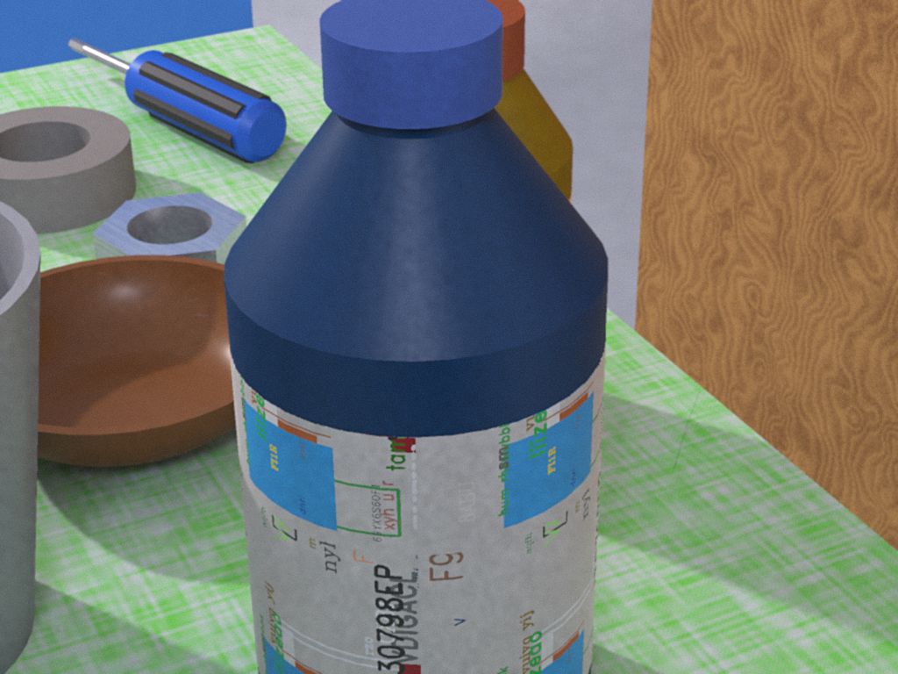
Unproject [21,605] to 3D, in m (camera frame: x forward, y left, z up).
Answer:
(0.360, 0.090, -0.057)

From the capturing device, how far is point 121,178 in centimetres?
54.8

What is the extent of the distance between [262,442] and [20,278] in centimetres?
6.4

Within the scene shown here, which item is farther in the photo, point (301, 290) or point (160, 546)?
point (160, 546)

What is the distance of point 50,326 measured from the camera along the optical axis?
1.523ft

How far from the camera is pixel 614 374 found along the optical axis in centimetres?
46.3

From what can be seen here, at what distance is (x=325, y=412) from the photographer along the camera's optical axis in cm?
28.2

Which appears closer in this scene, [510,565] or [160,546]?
[510,565]

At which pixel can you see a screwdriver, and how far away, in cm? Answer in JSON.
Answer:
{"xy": [199, 102], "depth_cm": 58.1}

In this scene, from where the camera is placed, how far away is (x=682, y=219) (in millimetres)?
815

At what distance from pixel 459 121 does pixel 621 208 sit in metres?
1.92

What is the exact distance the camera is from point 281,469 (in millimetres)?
295

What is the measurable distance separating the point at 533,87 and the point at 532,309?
13.2 cm

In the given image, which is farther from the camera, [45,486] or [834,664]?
[45,486]

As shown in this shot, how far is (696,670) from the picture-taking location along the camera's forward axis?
361mm

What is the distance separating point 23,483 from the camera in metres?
0.34

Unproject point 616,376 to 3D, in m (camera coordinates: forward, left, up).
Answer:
(0.462, -0.045, -0.011)

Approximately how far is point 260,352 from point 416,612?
54mm
